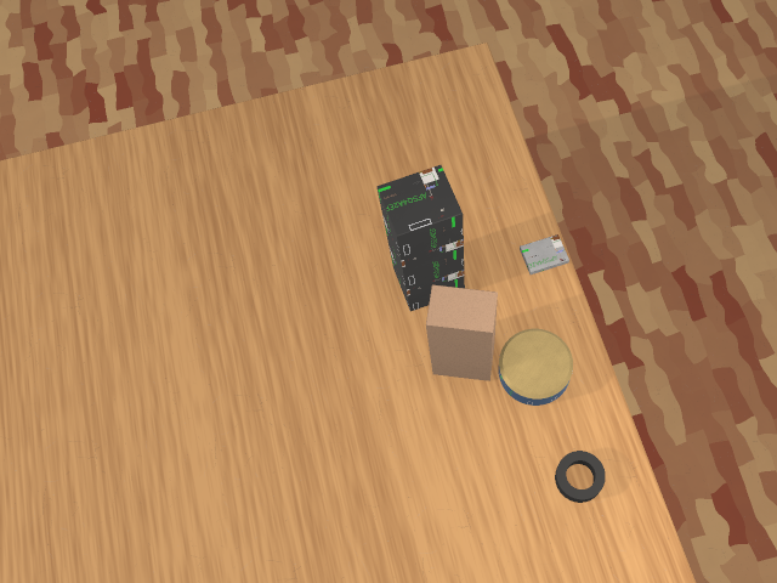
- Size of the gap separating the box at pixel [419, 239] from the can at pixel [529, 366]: 3.5 inches
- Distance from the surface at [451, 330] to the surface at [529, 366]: 5.7 inches
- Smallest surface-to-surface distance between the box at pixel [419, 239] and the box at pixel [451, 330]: 1.8 inches
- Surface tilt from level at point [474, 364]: 90 deg
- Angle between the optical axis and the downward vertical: 25 deg
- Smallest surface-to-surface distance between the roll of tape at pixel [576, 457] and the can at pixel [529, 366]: 2.5 inches
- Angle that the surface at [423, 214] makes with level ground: 0 deg
